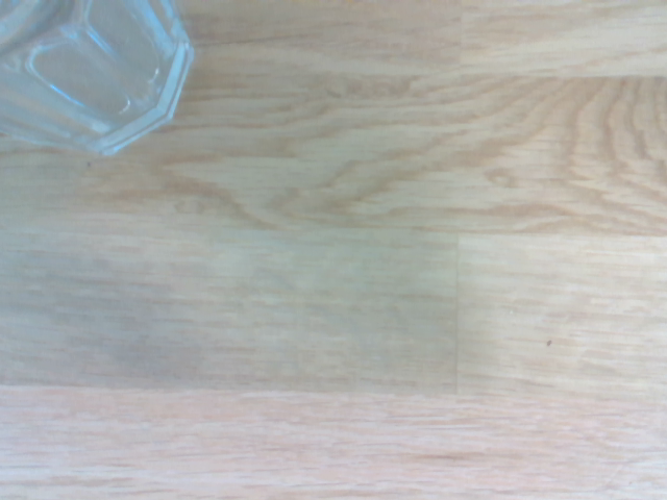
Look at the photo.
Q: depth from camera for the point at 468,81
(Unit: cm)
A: 20.2
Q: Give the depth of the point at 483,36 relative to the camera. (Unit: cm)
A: 20.3
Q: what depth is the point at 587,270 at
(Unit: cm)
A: 19.8
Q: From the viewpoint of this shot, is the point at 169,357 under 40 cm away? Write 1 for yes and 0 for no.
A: 1
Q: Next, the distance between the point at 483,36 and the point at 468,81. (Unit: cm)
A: 1.5
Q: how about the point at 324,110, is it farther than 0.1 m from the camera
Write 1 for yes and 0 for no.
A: 1
